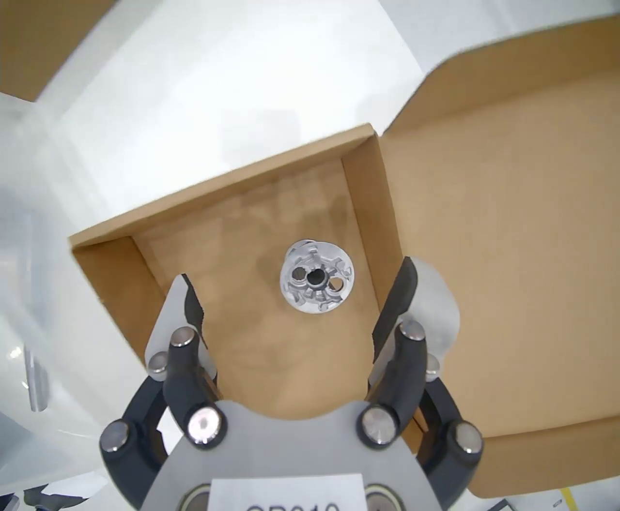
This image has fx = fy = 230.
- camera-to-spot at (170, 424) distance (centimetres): 27.3
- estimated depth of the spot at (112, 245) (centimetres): 18.6
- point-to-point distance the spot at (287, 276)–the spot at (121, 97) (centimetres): 20.4
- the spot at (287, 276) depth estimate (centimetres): 19.9
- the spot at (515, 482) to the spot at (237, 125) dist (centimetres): 42.0
